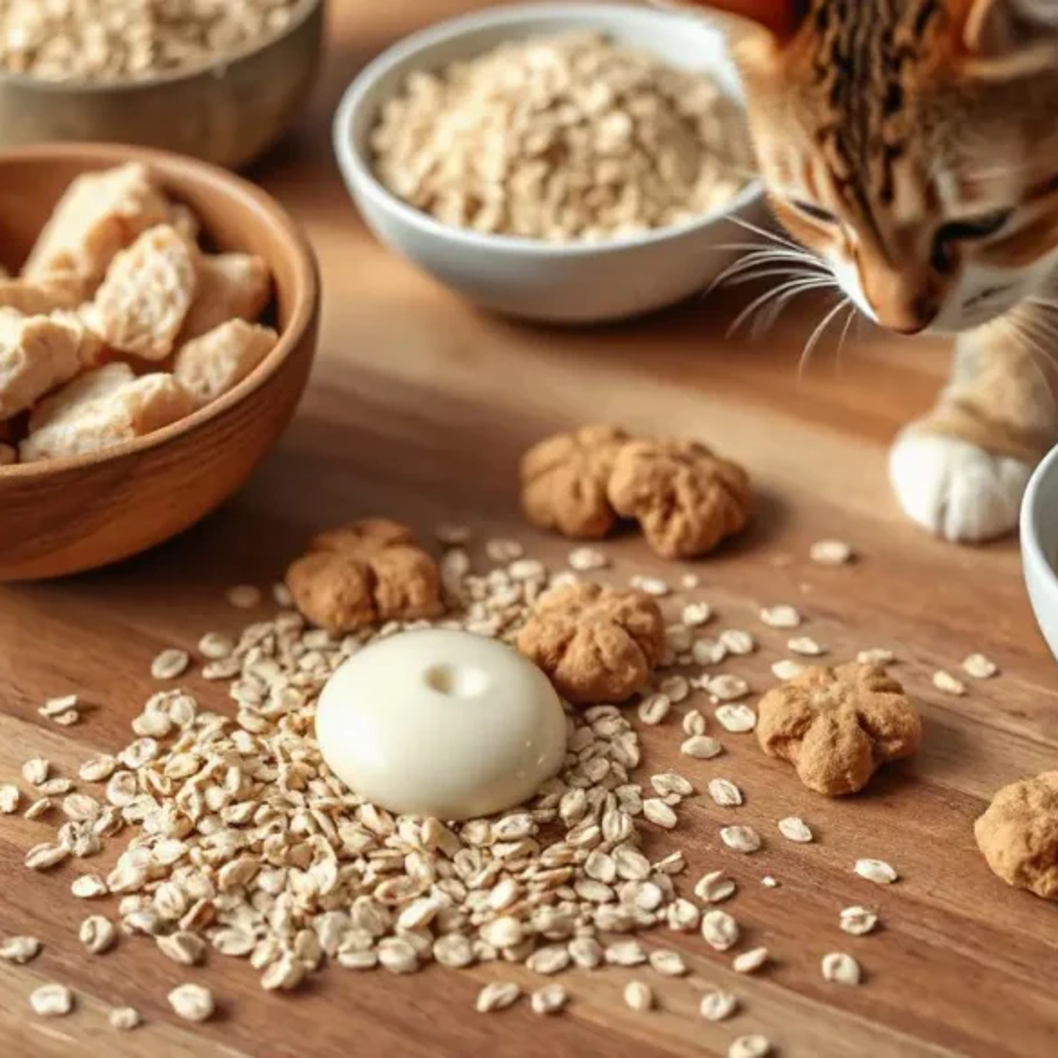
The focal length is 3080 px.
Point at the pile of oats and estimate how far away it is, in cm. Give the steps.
Pixel: (561, 140)
Edge pixels: (371, 140), (746, 143)
Size in pixels = sqrt((746 - 371)^2 + (143 - 140)^2) = 375 px
Actual size ≈ 10.2 cm
Depth = focal length * actual size / size in pixels = 3080 * 10.2 / 375 = 83.8 cm
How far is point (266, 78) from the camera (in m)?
0.875
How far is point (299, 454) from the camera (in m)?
0.803
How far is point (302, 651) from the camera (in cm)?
73.9
